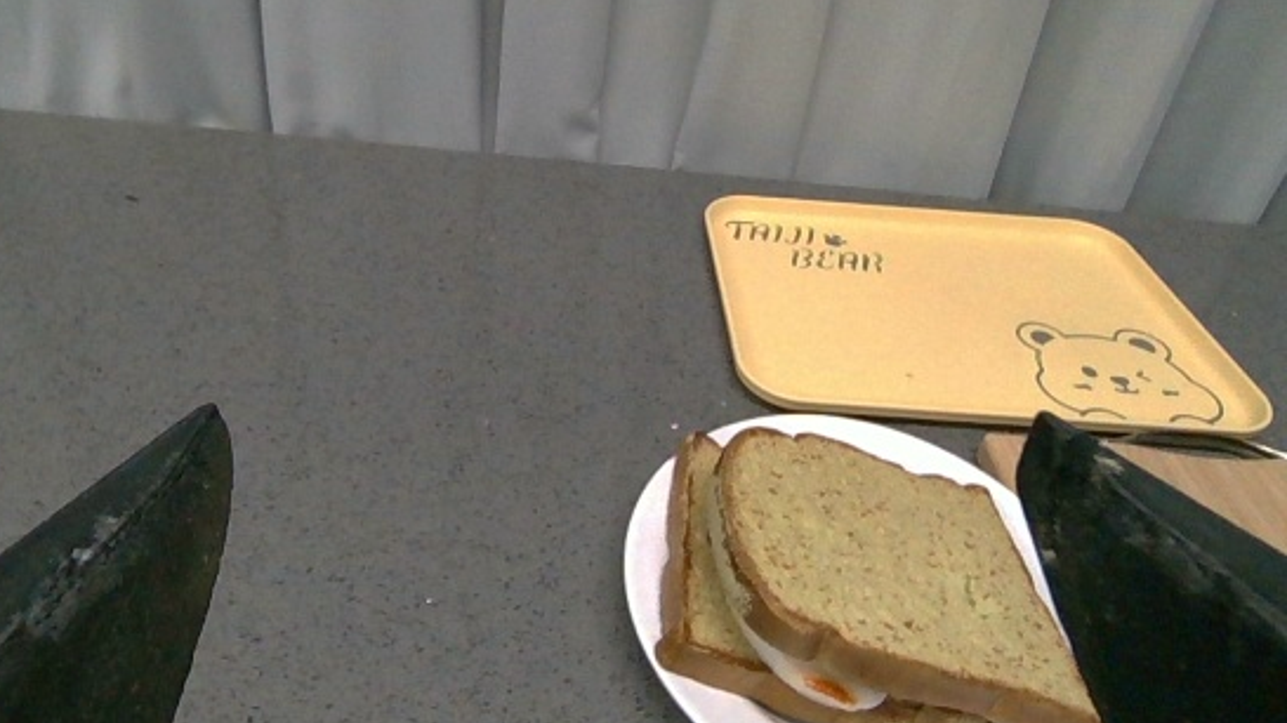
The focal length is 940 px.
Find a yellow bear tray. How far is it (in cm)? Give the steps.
Location: (866, 312)
Edge pixels: (721, 299), (1210, 334)
Apparent size = sqrt((1210 - 721)**2 + (334 - 299)**2) = 490 px
True size ~ 31.6 cm
Depth = focal length * true size / apparent size = 940 * 31.6 / 490 = 60.6 cm
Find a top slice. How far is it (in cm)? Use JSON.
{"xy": [875, 571], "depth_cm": 34.5}
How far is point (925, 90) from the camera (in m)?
0.700
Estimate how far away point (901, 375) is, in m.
0.555
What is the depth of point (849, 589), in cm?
33.2
